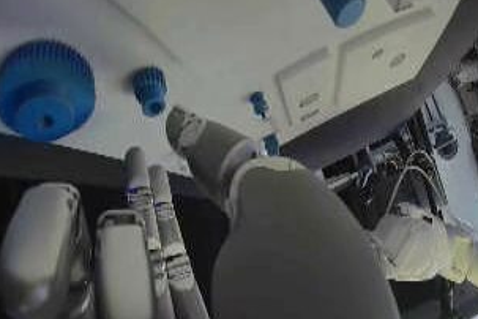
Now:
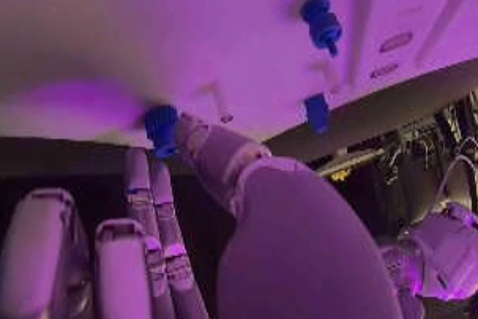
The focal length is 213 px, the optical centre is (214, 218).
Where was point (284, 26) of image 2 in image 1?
[240, 106]
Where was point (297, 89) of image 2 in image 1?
[255, 134]
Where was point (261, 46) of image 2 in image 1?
[229, 117]
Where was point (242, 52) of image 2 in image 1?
[220, 121]
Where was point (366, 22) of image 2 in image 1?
[285, 96]
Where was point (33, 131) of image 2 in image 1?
[109, 156]
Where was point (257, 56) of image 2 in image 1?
[228, 121]
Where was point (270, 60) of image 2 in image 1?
[235, 122]
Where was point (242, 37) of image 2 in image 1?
[220, 114]
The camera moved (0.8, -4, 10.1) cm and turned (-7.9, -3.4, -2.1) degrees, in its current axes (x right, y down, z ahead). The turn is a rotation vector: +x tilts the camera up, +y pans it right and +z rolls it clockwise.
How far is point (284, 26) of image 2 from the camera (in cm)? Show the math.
Match in image 1: (240, 106)
Lens distortion: too large to triangulate
Depth ~ 8.3 cm
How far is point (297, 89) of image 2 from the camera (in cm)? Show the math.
Match in image 1: (255, 134)
Lens distortion: too large to triangulate
Depth ~ 14.7 cm
